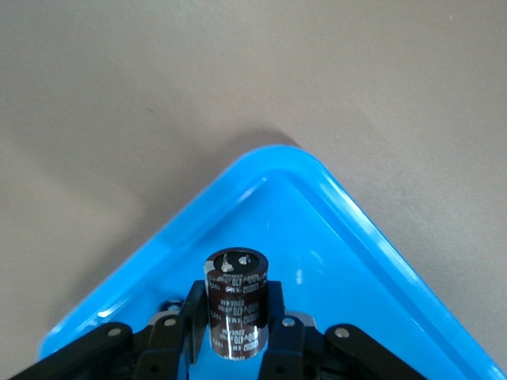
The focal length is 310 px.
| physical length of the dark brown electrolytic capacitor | 5.2 cm |
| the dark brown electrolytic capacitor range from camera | 13.3 cm |
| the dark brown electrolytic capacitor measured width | 2.7 cm |
